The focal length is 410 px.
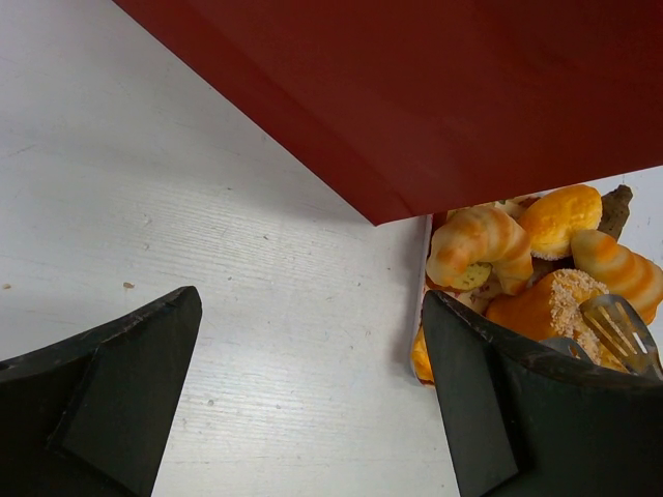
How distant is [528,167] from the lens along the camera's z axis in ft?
0.677

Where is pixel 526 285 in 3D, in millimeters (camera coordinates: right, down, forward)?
(195, 31, 388)

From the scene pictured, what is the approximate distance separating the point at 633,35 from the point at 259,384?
30.0 centimetres

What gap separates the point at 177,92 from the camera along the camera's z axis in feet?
0.994

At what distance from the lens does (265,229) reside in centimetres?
32.9

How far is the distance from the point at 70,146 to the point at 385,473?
370 mm

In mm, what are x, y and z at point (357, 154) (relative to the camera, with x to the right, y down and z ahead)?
(24, -69, 285)

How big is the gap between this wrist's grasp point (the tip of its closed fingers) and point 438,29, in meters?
0.119

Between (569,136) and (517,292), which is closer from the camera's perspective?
(569,136)

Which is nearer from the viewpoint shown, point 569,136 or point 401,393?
point 569,136

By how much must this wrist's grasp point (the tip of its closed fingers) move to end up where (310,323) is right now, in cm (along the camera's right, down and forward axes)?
(-0.6, 4.3, 19.4)

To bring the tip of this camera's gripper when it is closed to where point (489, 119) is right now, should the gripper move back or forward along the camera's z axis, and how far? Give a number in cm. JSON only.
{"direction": "forward", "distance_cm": 4.2}

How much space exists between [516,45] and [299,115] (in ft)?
0.518

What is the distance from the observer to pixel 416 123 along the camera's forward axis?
0.222 m

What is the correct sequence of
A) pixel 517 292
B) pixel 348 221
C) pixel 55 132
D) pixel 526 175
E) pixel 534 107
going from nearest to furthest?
1. pixel 534 107
2. pixel 526 175
3. pixel 55 132
4. pixel 348 221
5. pixel 517 292

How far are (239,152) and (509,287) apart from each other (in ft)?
0.916

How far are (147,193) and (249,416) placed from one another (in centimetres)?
18.7

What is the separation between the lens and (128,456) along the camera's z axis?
9.6 centimetres

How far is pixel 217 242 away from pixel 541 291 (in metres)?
0.281

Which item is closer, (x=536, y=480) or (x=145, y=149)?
(x=536, y=480)

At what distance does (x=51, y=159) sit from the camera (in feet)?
0.876

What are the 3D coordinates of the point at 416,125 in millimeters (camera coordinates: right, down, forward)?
(52, -70, 224)

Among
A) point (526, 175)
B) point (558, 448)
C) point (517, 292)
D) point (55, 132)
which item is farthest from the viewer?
point (517, 292)

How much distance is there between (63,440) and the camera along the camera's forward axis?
72 mm

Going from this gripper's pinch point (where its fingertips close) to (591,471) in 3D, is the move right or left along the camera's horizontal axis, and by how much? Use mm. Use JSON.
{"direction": "right", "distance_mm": 46}

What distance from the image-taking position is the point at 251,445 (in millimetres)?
317

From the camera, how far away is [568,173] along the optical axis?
0.196 meters
